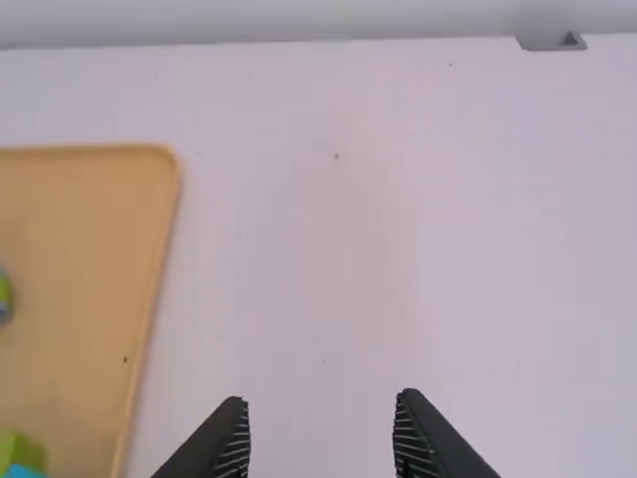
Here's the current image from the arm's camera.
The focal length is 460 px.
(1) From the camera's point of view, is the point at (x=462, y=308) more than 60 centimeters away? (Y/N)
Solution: N
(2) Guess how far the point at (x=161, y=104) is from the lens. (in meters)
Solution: 0.41 meters
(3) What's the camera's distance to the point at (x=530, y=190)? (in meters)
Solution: 0.34 meters
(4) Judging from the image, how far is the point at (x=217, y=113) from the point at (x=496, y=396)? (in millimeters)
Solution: 307 millimeters
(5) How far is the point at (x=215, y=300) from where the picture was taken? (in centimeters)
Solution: 28 centimeters
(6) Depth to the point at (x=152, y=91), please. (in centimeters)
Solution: 42 centimeters
